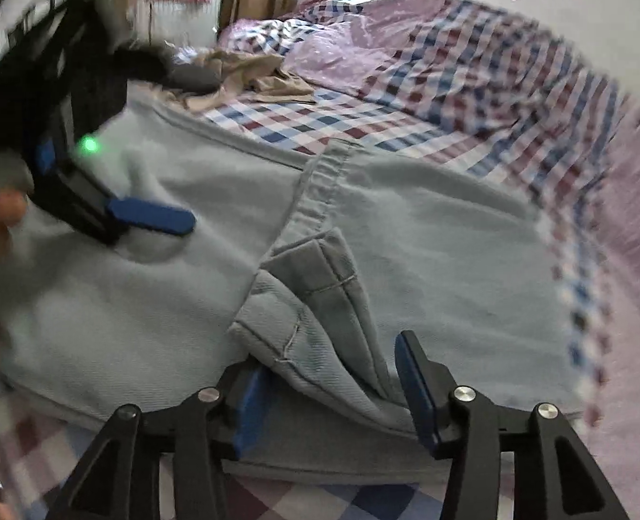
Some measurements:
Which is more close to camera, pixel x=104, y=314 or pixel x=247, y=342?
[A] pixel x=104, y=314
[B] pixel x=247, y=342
B
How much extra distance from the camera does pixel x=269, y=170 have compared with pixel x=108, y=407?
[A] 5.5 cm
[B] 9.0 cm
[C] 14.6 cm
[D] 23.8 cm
C
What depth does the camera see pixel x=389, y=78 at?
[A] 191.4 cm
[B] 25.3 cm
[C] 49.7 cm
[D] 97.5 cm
C
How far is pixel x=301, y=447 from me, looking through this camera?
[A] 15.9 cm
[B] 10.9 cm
B
